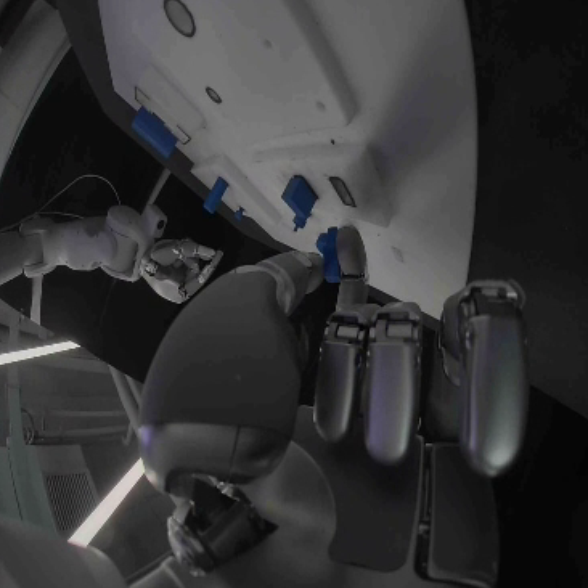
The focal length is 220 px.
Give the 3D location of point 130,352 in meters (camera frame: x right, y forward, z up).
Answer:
(-1.095, 1.212, -0.319)

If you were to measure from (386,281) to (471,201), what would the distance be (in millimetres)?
160

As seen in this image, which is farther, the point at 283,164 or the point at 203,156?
the point at 203,156

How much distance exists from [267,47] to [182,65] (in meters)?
0.08

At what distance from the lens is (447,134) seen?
0.202ft

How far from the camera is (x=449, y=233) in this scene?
10.7 cm

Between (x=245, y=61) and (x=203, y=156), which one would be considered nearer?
(x=245, y=61)

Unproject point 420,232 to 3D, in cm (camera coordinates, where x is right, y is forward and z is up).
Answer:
(8.3, 12.6, 3.3)

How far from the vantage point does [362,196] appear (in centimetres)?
12.2

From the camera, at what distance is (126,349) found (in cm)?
118.7

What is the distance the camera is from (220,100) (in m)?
0.12

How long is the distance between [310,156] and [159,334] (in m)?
1.49

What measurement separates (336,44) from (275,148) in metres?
0.10

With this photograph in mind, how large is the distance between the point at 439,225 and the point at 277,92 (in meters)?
0.11

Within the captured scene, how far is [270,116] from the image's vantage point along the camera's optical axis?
107 millimetres

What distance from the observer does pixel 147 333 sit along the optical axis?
1237 mm

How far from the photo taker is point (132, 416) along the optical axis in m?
2.19

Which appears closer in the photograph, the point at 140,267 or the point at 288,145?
the point at 288,145

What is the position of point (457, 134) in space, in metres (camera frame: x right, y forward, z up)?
(0.061, 0.059, 0.048)

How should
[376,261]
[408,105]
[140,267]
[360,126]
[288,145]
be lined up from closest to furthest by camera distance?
1. [408,105]
2. [360,126]
3. [288,145]
4. [376,261]
5. [140,267]

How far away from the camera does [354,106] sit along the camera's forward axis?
0.264 ft

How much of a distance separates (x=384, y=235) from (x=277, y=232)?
9.94 inches

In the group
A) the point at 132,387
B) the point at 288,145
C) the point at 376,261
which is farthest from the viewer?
the point at 132,387
